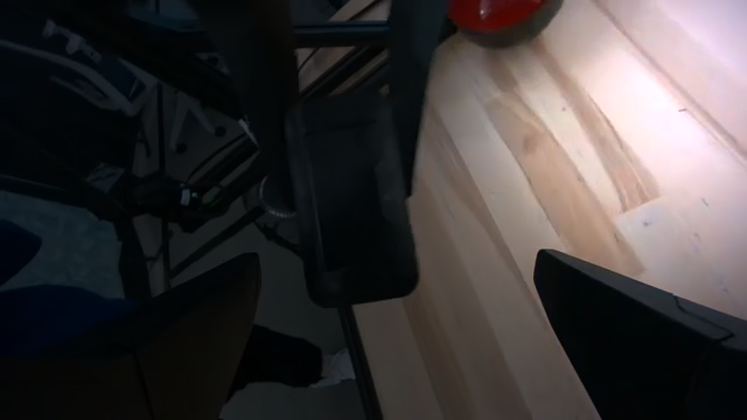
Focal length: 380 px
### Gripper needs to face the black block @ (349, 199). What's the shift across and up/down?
1.6 centimetres left / 2.3 centimetres up.

